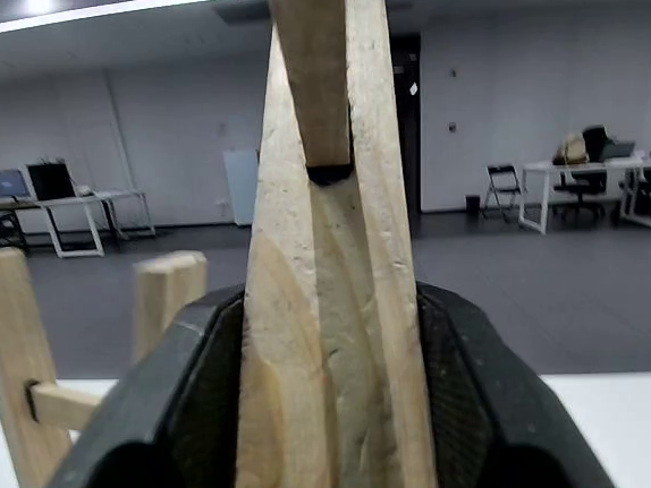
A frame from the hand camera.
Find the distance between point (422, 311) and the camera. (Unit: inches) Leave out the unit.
3.4
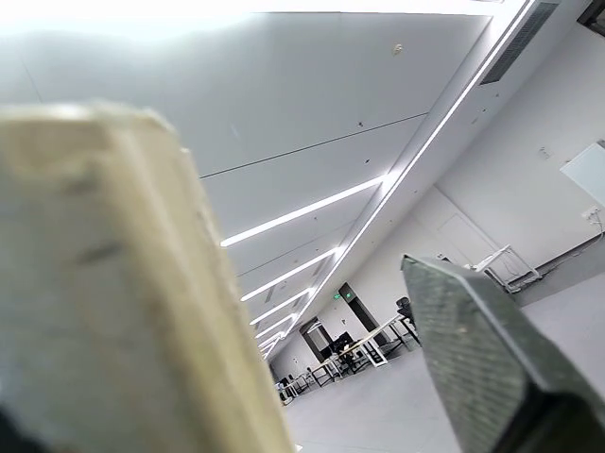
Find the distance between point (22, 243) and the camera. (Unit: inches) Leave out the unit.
1.9
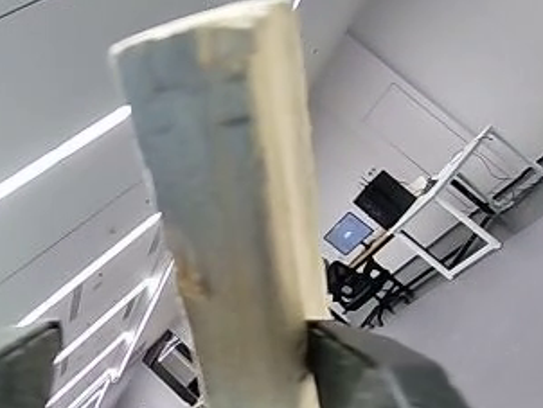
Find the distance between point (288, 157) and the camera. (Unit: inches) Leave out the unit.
3.4
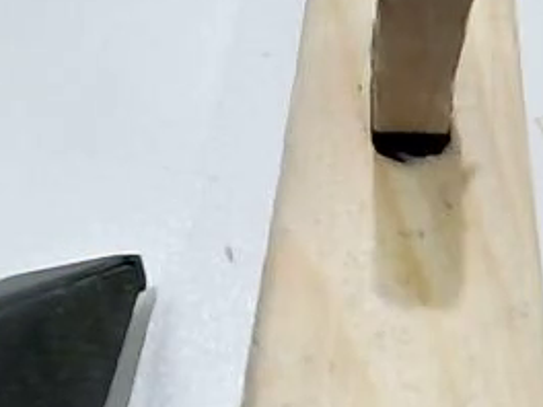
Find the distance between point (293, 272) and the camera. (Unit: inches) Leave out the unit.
3.0
